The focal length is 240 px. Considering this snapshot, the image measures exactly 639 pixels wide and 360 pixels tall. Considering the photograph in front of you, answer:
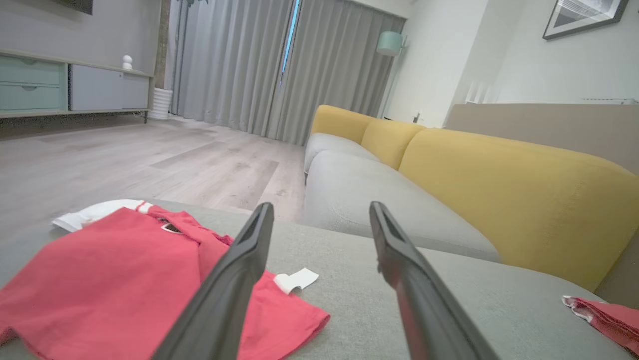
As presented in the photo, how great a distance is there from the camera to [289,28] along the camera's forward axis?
323.0 cm

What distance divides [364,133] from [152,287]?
2.76m

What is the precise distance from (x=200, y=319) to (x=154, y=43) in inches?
141.14

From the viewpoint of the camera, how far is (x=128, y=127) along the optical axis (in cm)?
218.3

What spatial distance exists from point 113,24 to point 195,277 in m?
3.07

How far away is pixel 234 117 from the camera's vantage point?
11.546ft

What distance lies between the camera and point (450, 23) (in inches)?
81.43

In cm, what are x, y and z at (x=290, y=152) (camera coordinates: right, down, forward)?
(-35.2, -47.7, 299.7)

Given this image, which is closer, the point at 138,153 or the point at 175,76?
the point at 138,153

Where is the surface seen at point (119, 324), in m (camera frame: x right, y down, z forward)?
(-0.158, 0.105, 0.185)

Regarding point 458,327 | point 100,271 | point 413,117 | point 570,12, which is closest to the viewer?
point 458,327

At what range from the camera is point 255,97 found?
135.85 inches

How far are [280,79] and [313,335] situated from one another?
3665 mm

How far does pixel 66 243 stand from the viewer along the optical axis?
0.21 m

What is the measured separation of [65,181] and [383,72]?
3.56 m

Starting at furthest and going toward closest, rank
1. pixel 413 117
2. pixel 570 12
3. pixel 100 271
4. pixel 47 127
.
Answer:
pixel 413 117
pixel 47 127
pixel 570 12
pixel 100 271

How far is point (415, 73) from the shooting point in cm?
255.2

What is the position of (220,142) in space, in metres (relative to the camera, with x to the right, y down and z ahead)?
(-1.048, -0.520, 2.588)

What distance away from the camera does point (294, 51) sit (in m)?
3.31

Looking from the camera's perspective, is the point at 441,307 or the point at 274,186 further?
the point at 274,186

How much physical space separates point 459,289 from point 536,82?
1725 mm

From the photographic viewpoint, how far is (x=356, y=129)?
279.4 cm

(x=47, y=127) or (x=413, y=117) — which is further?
(x=413, y=117)
